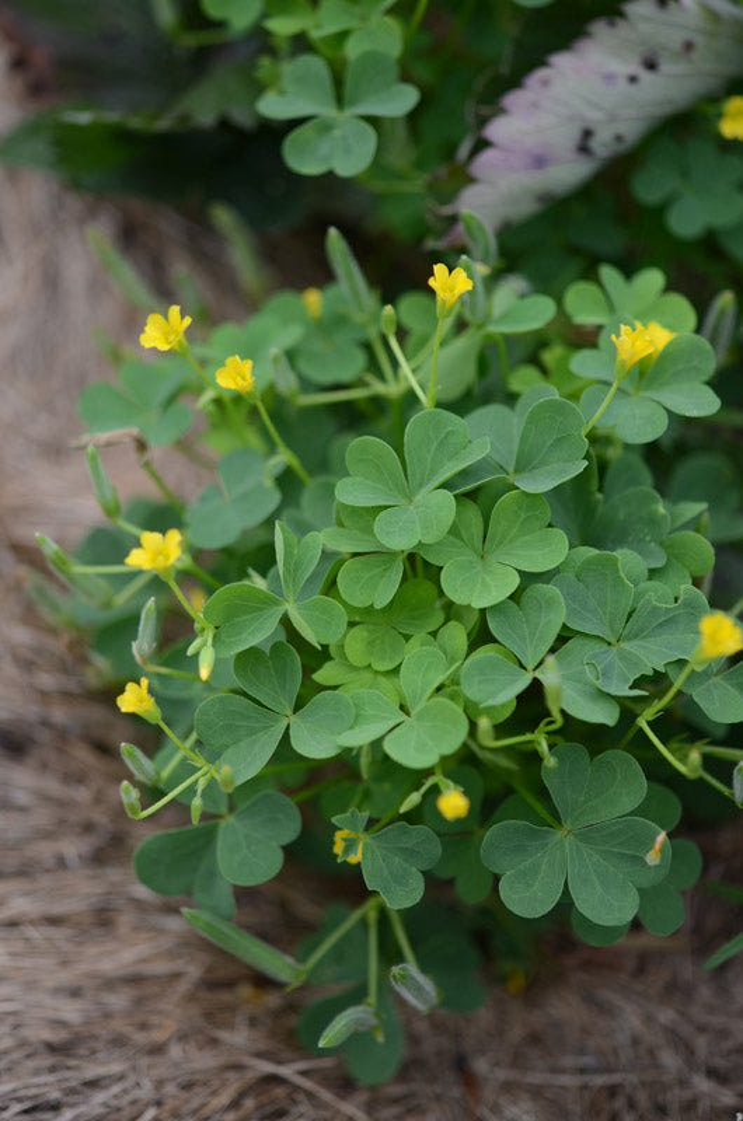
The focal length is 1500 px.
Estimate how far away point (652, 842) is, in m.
0.19
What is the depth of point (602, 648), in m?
0.19
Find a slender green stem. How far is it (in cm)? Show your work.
Pixel: (373, 956)
Edge pixels: (373, 907), (373, 1008)
Apparent span = 1008 − 907 = 101 px
True span ≈ 1.4 cm
Depth = focal length × true span / apparent span = 1500 × 1.4 / 101 = 20.8 cm
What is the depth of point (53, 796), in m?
0.25
